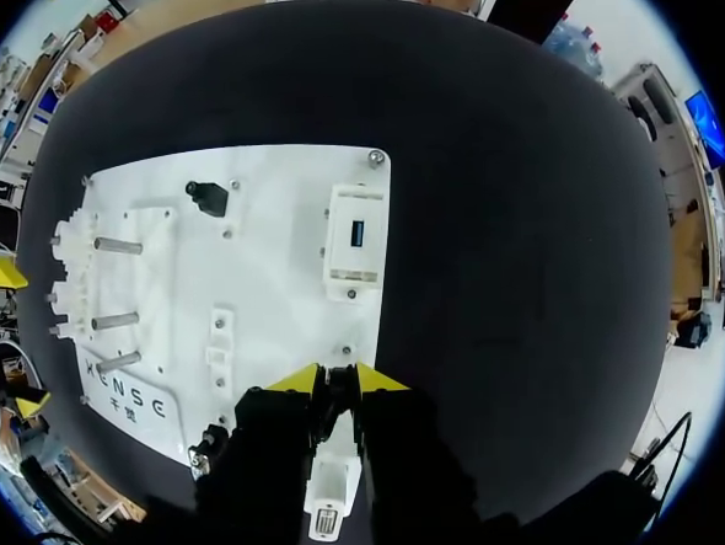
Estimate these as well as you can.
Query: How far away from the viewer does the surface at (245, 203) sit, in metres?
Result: 0.14 m.
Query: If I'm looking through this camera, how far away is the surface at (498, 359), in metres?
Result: 0.15 m.
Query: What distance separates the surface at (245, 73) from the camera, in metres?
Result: 0.15 m.
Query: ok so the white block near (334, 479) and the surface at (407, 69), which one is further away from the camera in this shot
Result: The surface at (407, 69).
